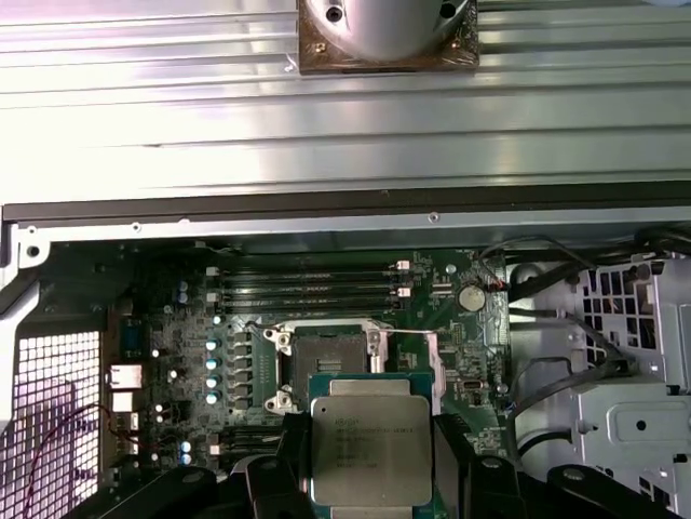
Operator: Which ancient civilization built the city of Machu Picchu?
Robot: Machu Picchu was built by the Inca.
Operator: delta depth the spot at pixel (328, 143) vs the spot at pixel (126, 309)? Roughly is fine.
Robot: 6 centimetres.
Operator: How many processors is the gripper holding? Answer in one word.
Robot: One
Operator: is the spot at pixel (206, 199) nearer to camera compared to the spot at pixel (362, 436)
Write 1 for yes and 0 for no.
Robot: 0
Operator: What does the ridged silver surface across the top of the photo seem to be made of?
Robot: It seems to be made of metal, perhaps aluminium.
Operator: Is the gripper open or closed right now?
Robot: It is partly closed, with its black fingers on either side of a computer chip.
Operator: What distance is the spot at pixel (251, 359) from the camera at? Roughly is fine.
Robot: I'd say 34 centimetres.
Operator: Quick one: depth of the cpu near (369, 448)? Roughly is fine.
Robot: 15 centimetres, roughly.
